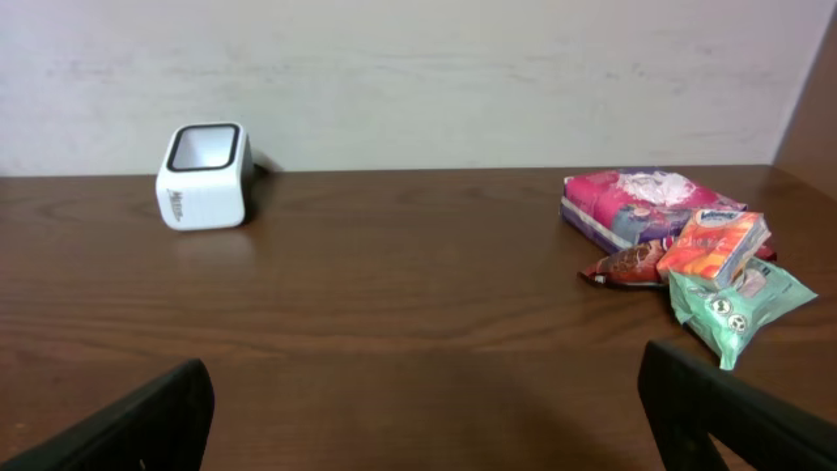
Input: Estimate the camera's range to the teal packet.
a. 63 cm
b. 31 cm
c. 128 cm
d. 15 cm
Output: b
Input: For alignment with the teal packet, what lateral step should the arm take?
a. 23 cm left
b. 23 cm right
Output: b
